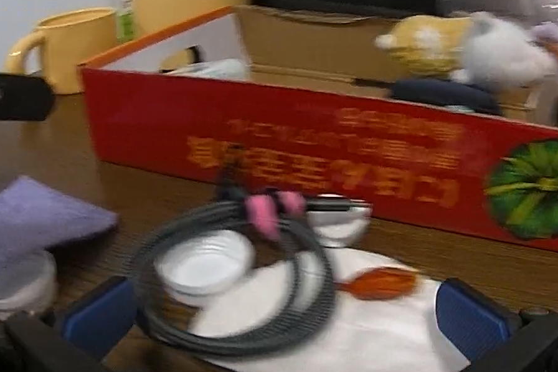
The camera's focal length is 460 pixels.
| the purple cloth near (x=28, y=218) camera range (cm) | 24.2 |
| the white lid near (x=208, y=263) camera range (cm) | 20.0 |
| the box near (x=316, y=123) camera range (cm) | 23.7 |
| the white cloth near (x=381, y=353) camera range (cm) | 15.5 |
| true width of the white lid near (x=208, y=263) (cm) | 4.3 |
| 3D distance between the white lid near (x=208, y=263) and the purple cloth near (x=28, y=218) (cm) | 12.5 |
